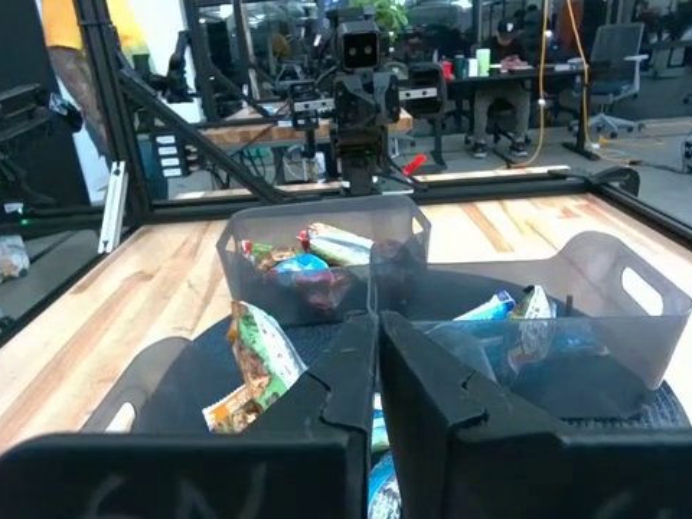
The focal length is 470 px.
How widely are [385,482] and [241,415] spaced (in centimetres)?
9.1

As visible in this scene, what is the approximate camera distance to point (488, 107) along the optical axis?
4.769m

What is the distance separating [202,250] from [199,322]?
200 millimetres

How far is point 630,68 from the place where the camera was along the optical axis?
4838 millimetres

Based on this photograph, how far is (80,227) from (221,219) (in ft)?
0.790

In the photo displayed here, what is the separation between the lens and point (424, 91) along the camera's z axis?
58.7 cm

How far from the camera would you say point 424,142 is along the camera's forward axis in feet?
15.751

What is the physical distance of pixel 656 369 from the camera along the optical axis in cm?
28.2

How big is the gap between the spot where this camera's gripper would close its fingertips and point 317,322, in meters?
0.332

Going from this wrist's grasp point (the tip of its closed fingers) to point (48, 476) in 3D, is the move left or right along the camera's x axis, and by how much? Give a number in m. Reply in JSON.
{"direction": "left", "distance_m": 0.030}

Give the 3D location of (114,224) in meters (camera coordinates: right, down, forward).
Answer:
(-0.341, -0.052, 0.685)

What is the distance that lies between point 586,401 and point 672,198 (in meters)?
3.680

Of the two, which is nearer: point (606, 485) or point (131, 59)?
point (606, 485)

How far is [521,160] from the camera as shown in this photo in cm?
442.0

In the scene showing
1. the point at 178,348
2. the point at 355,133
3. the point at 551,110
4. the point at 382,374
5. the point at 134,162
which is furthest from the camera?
the point at 551,110

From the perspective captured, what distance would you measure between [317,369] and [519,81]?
510.0cm

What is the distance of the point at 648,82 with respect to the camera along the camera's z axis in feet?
16.281

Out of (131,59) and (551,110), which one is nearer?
(131,59)

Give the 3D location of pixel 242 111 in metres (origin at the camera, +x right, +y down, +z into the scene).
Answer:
(-0.448, -0.642, 2.026)

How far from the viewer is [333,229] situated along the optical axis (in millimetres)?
505

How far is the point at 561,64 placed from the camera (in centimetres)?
454.8

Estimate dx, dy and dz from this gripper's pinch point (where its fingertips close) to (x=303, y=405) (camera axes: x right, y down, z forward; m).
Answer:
(-0.015, 0.002, -0.046)

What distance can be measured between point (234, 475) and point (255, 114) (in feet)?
6.647

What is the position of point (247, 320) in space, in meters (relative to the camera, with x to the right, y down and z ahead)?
(-0.060, 0.037, 0.283)

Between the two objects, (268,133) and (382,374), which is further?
(268,133)

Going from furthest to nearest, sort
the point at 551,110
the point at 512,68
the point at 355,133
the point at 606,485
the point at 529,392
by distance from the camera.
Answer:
1. the point at 551,110
2. the point at 512,68
3. the point at 355,133
4. the point at 529,392
5. the point at 606,485

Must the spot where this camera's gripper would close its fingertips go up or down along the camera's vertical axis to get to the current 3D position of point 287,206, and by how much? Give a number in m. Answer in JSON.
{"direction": "up", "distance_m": 0.077}
